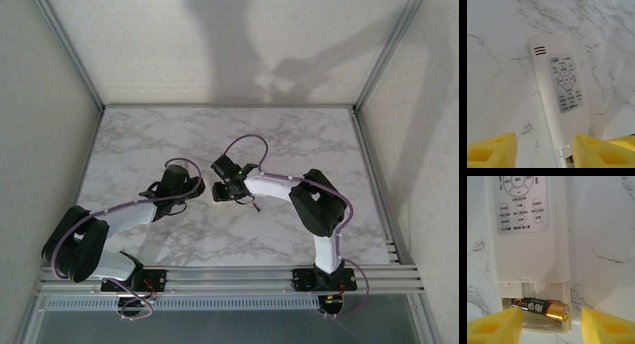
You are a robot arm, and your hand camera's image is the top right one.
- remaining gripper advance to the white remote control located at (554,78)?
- ~7.5 centimetres
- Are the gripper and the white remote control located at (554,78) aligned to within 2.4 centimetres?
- Yes
